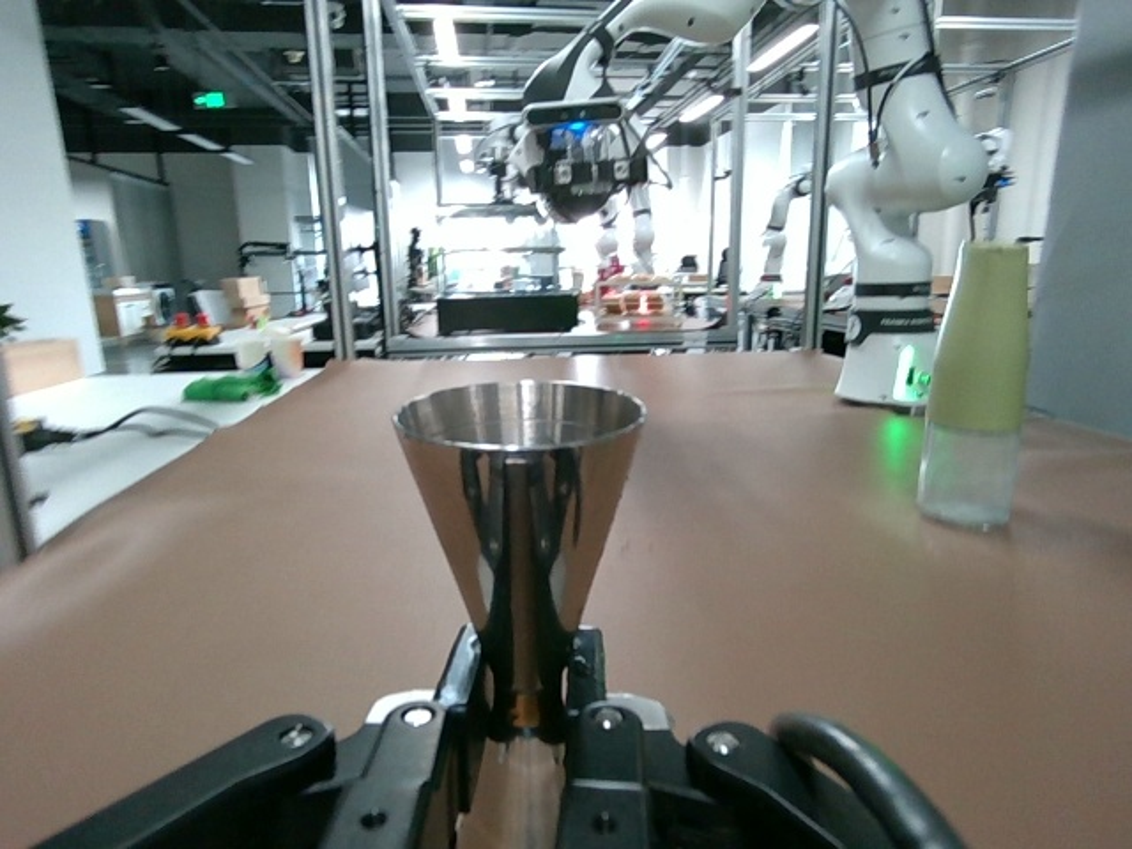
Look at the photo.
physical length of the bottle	231 millimeters
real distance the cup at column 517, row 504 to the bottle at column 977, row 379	549 millimeters
